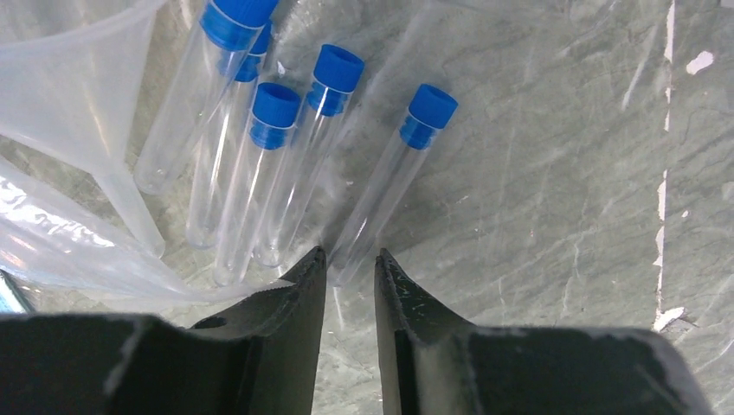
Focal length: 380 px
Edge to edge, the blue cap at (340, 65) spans 1.2 cm.
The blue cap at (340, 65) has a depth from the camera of 10.0 cm.
